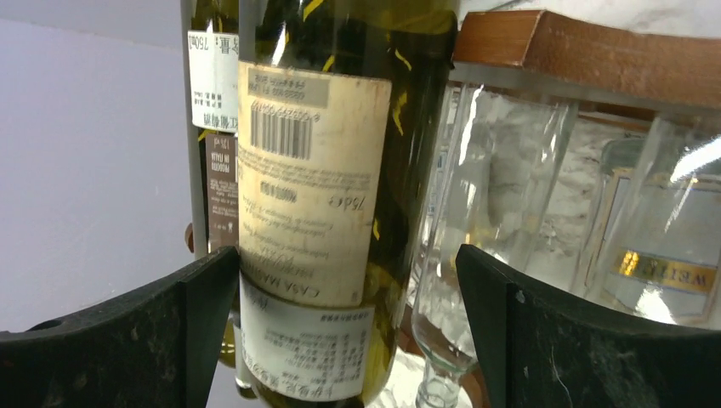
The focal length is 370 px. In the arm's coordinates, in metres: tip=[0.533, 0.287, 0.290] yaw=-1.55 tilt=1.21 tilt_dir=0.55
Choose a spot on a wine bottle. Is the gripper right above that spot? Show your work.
Wine bottle: pixel (343, 61)
Spot straight below the gripper: (349, 253)
Gap right in the image ≈ 0.043 m
Gap up in the image ≈ 0.054 m
Image right, in the arm's axes = (cos(yaw), sin(yaw)) = (cos(-1.55), sin(-1.55)) = (0.021, -1.000)
Image up, in the arm's axes = (-sin(yaw), cos(yaw)) = (1.000, 0.021)
Move = gap right × image right + gap up × image up = 0.043 × (0.021, -1.000) + 0.054 × (1.000, 0.021) = (0.055, -0.042) m
New position = tip + move = (0.533, 0.287) + (0.055, -0.042) = (0.588, 0.245) m
Distance to move = √(0.055² + (-0.042)²) = 0.069 m
Lined up (within 0.02 m)? 0.069 ≥ 0.02, so no
